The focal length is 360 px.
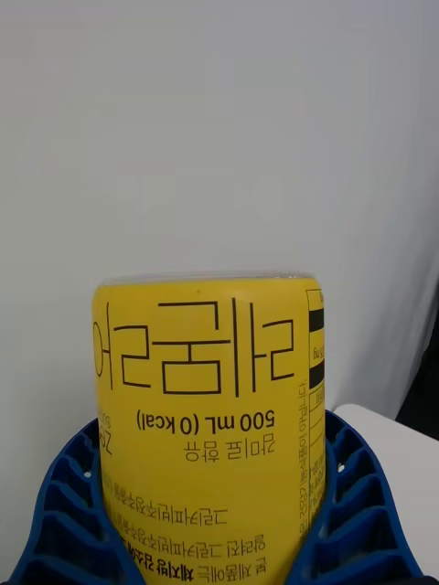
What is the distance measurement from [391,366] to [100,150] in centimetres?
74.9

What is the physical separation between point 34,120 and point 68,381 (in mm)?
152

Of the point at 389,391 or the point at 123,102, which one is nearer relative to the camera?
the point at 123,102

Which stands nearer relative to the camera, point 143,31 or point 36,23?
point 36,23

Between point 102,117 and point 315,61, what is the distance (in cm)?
21.7

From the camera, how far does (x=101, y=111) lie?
0.205 m

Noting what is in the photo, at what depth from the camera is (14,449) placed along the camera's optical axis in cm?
21.5

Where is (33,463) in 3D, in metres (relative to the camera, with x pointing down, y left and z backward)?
(0.108, 0.118, -0.226)

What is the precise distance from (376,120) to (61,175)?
1.251ft

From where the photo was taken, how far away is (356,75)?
0.368 m

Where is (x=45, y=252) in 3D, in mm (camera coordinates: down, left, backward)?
(-24, 98, -202)

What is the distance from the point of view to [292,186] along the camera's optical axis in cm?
34.1

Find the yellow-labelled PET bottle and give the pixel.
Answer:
(208,410)

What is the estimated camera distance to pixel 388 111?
1.437 ft

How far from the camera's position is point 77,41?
0.189 meters

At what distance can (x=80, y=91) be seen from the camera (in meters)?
0.196

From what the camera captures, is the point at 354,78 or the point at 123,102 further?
the point at 354,78

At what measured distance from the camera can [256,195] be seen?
0.308 meters
